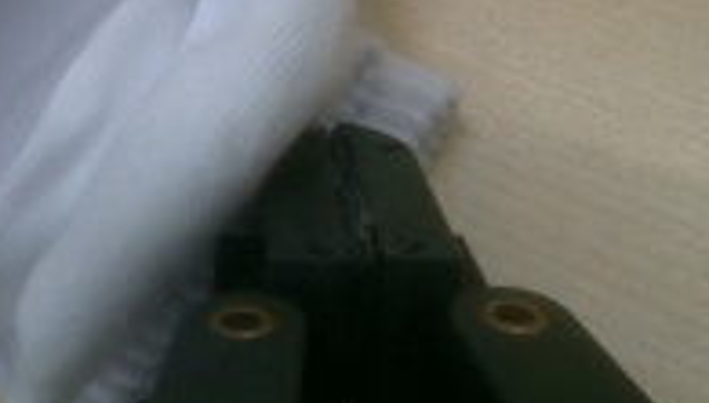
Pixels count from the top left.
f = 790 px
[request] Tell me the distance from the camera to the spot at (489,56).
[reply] 4.7 inches.
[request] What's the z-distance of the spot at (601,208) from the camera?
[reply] 4.5 inches.
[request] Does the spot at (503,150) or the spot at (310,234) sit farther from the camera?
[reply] The spot at (503,150).
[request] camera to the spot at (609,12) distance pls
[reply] 4.6 inches.
